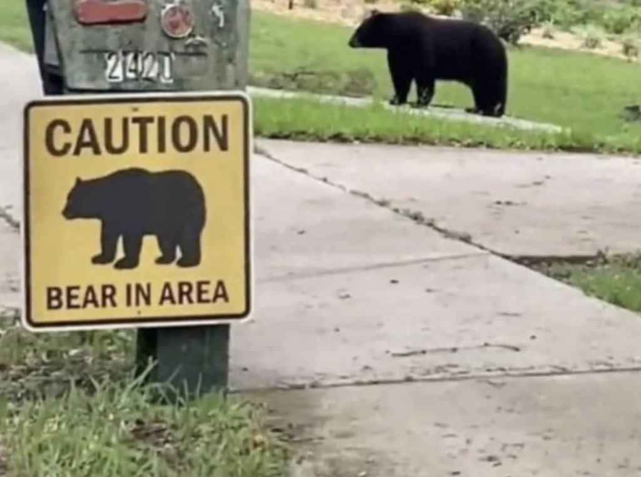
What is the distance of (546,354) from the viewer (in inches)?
192

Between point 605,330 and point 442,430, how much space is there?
1.24 metres

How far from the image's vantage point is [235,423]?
13.2ft

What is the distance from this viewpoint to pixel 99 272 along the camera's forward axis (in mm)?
4086

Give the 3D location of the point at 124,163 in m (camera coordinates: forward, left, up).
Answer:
(4.06, 0.46, 0.17)

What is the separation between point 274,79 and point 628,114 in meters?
3.54

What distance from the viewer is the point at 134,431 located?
396cm

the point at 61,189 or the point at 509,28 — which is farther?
the point at 509,28

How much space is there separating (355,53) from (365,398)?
18321 mm

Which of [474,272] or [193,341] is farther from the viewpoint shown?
[474,272]

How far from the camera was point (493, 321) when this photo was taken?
5.29 meters

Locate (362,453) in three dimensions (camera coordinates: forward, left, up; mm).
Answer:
(3918, -93, -482)

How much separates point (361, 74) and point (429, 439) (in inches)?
558

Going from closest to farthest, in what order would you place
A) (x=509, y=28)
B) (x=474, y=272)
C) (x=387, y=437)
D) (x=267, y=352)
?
(x=387, y=437)
(x=267, y=352)
(x=474, y=272)
(x=509, y=28)

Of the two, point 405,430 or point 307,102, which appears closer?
point 405,430

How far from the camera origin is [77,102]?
401cm

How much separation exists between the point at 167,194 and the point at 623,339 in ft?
5.32

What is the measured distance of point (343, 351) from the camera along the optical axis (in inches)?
192

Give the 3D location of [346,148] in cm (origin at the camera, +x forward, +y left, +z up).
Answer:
(991, -15, 51)

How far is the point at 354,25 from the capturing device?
97.9 feet

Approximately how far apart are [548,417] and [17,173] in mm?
4341

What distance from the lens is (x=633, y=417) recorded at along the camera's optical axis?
4.23 m

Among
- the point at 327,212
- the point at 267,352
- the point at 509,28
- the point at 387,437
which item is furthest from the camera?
the point at 509,28
